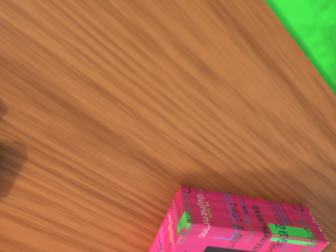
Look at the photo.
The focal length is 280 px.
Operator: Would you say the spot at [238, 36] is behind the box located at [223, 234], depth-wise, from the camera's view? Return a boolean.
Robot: False
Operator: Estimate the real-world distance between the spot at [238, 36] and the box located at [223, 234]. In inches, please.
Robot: My estimate is 3.2 in.
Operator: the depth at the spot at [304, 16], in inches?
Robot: Estimated at 3.9 in.
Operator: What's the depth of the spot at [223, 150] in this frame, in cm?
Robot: Close to 12.7 cm.
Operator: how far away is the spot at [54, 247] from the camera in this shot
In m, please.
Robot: Close to 0.157 m.
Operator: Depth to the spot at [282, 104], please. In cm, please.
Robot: Somewhere near 11.6 cm.
